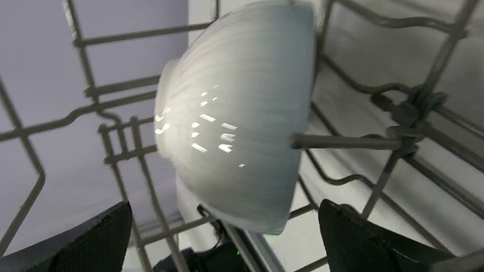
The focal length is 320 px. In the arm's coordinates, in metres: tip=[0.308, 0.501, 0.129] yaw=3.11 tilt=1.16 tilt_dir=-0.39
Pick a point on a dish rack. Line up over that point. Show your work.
Dish rack: pixel (410, 113)
Spot straight below the gripper: (226, 198)
Offset right in the image: about 0.029 m
Offset up in the image: about 0.041 m
Image right, in the arm's axes = (cos(yaw), sin(yaw)) = (cos(3.11), sin(3.11)) = (-1.000, 0.032)
Image up, in the arm's axes = (-sin(yaw), cos(yaw)) = (-0.032, -1.000)
Move = offset right * image right + offset up * image up = 0.029 * (-1.000, 0.032) + 0.041 * (-0.032, -1.000) = (-0.030, -0.040) m
New position = tip + move = (0.308, 0.501) + (-0.030, -0.040) = (0.278, 0.461) m
Length of the move = sqrt((-0.030)^2 + (-0.040)^2) = 0.050 m
Lined up to begin with (within 0.02 m)? 0.050 >= 0.02, so no
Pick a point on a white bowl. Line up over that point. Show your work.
White bowl: pixel (232, 101)
Spot straight below the gripper: (226, 198)
Offset right in the image: about 0.008 m
Offset up in the image: about 0.050 m
Image right, in the arm's axes = (cos(yaw), sin(yaw)) = (cos(3.11), sin(3.11)) = (-1.000, 0.032)
Image up, in the arm's axes = (-sin(yaw), cos(yaw)) = (-0.032, -1.000)
Move = offset right * image right + offset up * image up = 0.008 * (-1.000, 0.032) + 0.050 * (-0.032, -1.000) = (-0.010, -0.050) m
New position = tip + move = (0.308, 0.501) + (-0.010, -0.050) = (0.298, 0.451) m
Length of the move = sqrt((-0.010)^2 + (-0.050)^2) = 0.051 m
Lined up to begin with (within 0.02 m)? 0.051 >= 0.02, so no
